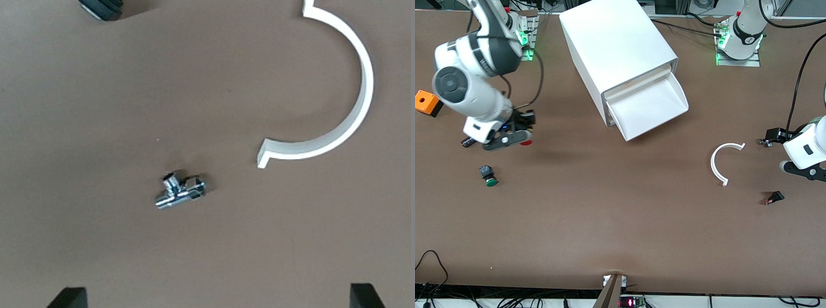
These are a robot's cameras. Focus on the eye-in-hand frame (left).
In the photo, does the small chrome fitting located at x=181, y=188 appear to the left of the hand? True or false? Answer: true
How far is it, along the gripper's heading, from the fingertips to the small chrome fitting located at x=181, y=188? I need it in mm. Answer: 341 mm in the pointing direction.
